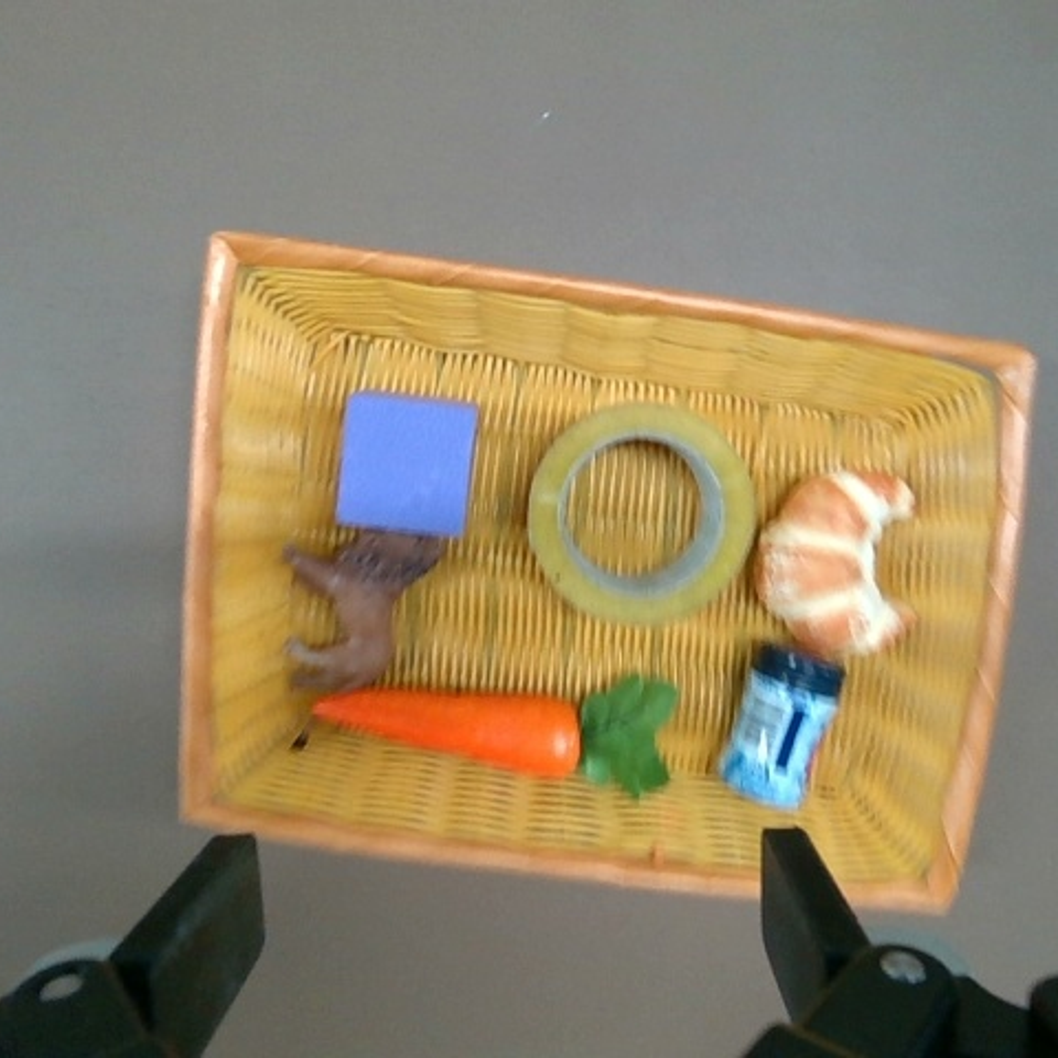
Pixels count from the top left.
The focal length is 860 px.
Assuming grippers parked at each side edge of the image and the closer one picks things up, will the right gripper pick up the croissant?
Yes
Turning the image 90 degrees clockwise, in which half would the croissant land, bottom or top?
Bottom
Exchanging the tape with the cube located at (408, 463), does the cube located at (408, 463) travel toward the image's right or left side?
Right
